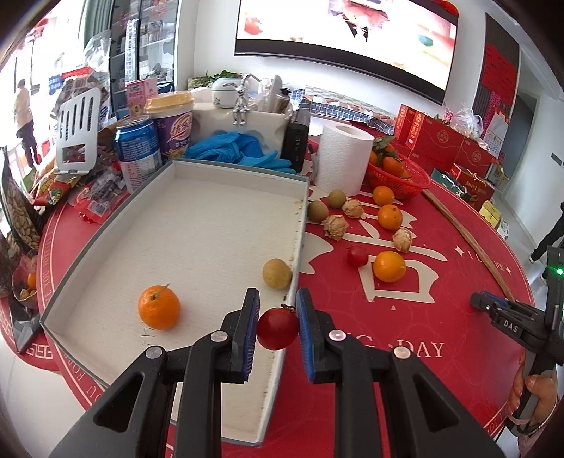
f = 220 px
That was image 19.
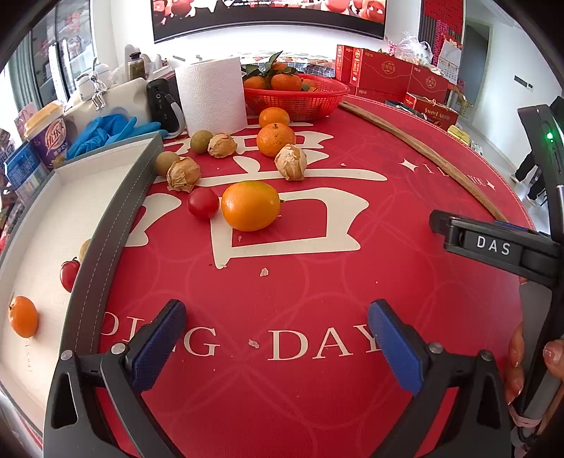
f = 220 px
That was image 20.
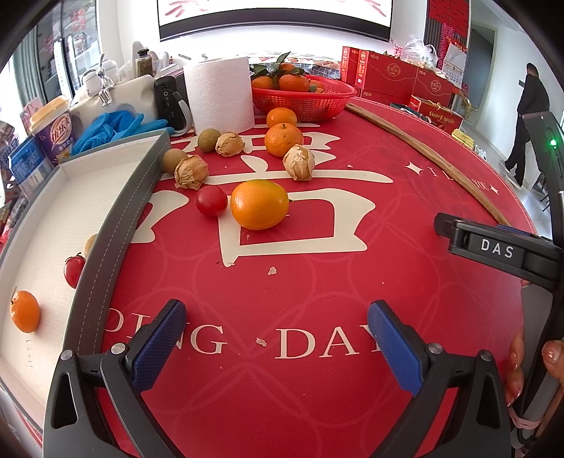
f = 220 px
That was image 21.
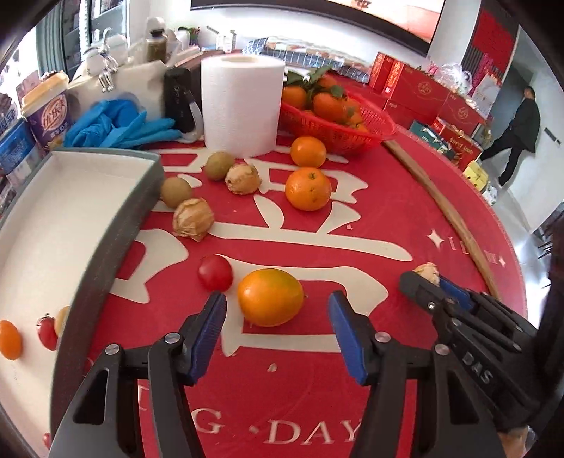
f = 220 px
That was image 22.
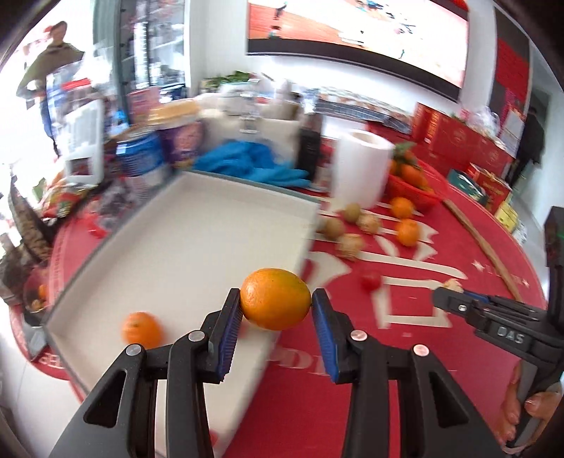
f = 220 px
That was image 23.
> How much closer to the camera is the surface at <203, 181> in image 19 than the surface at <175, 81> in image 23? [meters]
1.161 m.
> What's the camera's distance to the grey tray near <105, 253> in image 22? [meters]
0.107 m.
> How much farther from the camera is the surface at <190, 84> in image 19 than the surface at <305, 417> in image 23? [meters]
1.377 m.
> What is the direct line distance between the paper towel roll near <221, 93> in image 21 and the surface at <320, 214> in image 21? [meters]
0.176 m.
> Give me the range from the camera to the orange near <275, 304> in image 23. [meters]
0.103 m.
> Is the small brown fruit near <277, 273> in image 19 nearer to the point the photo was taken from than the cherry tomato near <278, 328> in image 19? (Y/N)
N.
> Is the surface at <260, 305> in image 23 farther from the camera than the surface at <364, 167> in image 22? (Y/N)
N.
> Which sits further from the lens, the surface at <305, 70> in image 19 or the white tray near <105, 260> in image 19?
The surface at <305, 70> in image 19.
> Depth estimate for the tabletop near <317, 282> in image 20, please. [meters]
0.124 m.
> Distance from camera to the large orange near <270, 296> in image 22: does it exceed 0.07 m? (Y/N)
Y.
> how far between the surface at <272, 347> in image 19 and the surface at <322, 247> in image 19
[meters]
0.150 m.
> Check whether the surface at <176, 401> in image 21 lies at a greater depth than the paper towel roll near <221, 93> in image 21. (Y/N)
N.
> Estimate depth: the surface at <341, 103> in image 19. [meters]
1.306 m.
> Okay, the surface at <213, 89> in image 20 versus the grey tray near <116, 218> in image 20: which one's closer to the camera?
The grey tray near <116, 218> in image 20.
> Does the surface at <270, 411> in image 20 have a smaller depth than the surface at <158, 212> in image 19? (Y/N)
Y.
